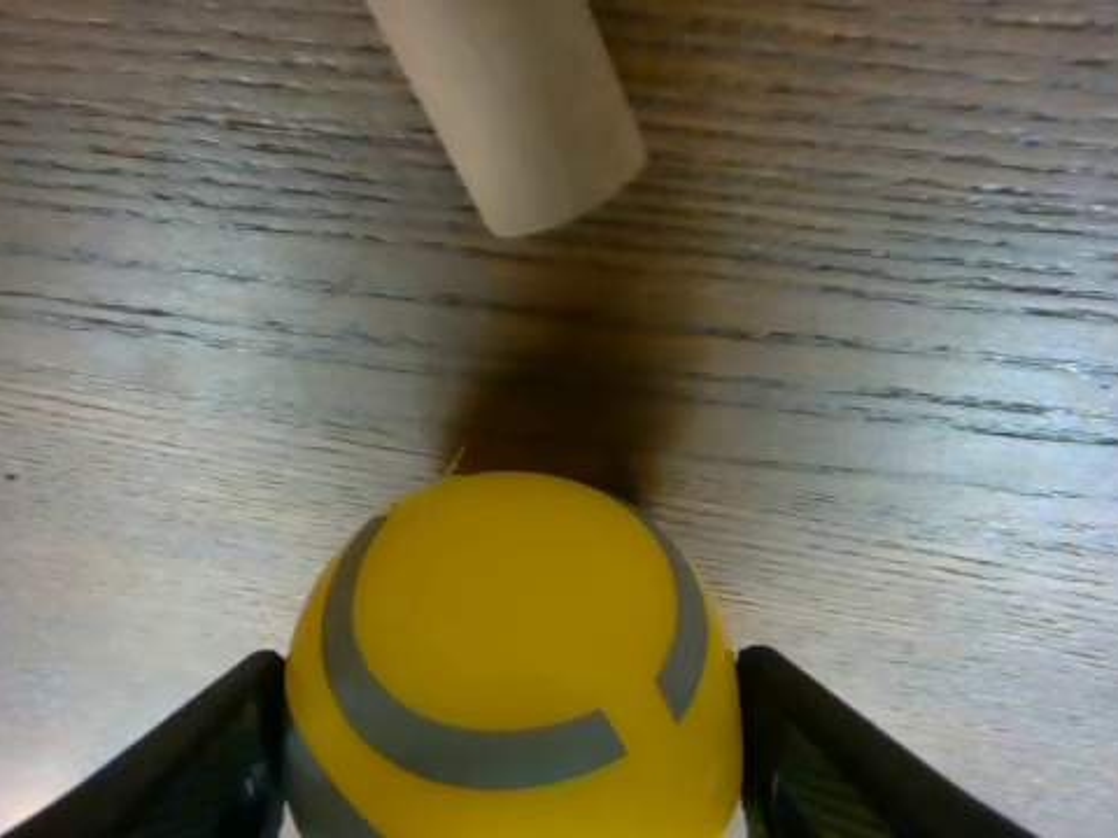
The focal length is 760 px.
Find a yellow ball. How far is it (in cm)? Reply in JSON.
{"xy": [508, 678], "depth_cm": 7.5}
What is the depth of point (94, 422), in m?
0.12
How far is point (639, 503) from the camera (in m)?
0.11
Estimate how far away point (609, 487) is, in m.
0.11
